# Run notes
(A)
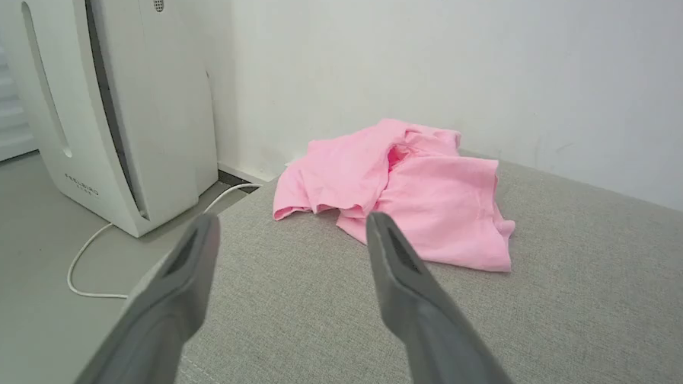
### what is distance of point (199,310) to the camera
approx. 8.3 cm

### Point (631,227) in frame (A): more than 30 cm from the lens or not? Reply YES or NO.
YES

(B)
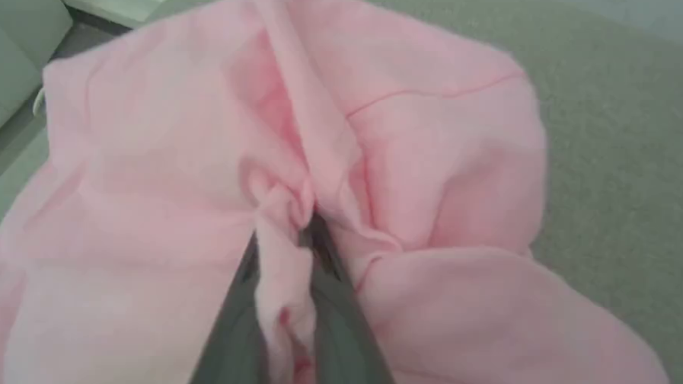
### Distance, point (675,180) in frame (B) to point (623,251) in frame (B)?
approx. 6.5 cm

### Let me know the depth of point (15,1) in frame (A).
approx. 65.5 cm

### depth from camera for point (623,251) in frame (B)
approx. 18.9 cm

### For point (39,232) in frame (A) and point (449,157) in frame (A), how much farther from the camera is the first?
approx. 54.8 cm

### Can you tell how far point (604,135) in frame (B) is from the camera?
approx. 23.0 cm

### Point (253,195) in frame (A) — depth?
approx. 46.2 cm

